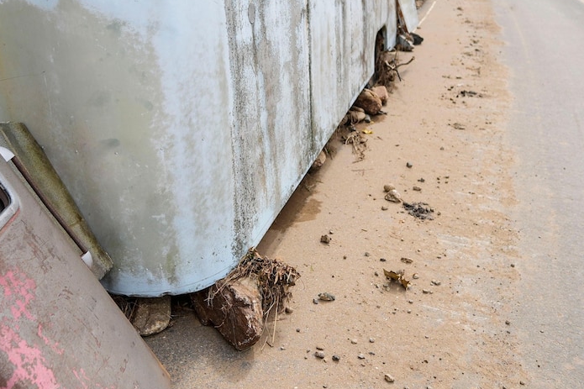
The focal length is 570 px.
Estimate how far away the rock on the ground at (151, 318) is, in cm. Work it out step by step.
Opposite edges: (149, 297), (149, 335)
Real span ≈ 23.0 cm
Span in pixels = 335 − 297 = 38 px
Depth = focal length × real span / span in pixels = 570 × 23.0 / 38 = 345.0 cm
